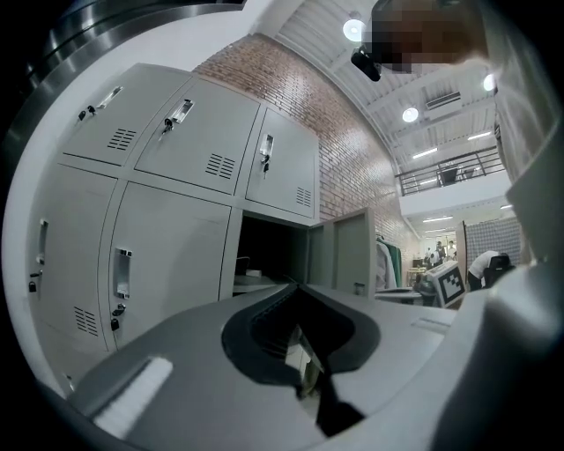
Input: Is the point at (387, 157) out past 2000 millimetres from the camera?
Output: yep
Input: Is the point at (293, 157) out past 900 millimetres from the camera?
Output: nope
Input: Is the point at (206, 232) out past 200 millimetres from the camera?
Output: yep
Input: Is the point at (383, 255) out past 500 millimetres from the camera?
Output: yep
Input: Is the point at (305, 191) out past 1000 millimetres from the camera?
Output: nope
Input: Is the point at (398, 223) out past 2000 millimetres from the camera?
Output: yep
